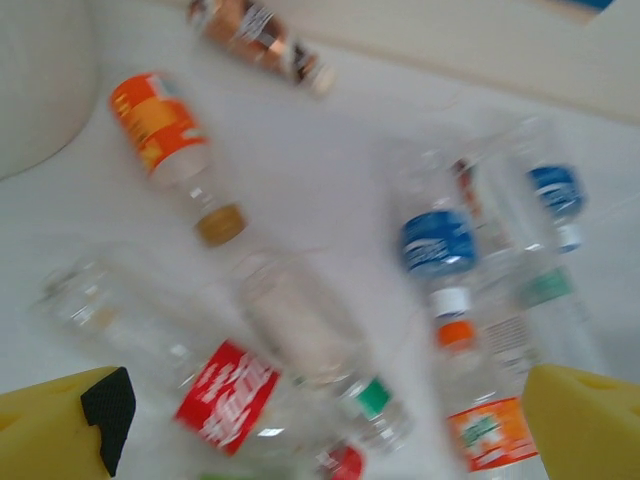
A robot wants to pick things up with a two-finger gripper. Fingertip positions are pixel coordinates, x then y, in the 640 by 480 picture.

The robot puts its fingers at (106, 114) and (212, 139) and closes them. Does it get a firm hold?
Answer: No

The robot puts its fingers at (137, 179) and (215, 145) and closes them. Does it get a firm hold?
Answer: Yes

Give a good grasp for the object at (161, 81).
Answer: [[125, 153], [206, 132]]

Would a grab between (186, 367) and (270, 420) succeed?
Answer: No

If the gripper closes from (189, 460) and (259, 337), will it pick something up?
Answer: Yes

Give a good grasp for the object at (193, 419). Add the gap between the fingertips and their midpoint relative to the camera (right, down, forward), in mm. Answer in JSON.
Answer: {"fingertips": [[186, 457], [266, 339]], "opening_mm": 89, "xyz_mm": [-63, 106, 269]}

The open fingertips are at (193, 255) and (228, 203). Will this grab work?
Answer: Yes

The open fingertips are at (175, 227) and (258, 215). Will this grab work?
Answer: Yes

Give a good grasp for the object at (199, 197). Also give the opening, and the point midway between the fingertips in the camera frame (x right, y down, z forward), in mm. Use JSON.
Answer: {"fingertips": [[191, 269], [237, 195]], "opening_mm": 82, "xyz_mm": [-91, -8, 340]}

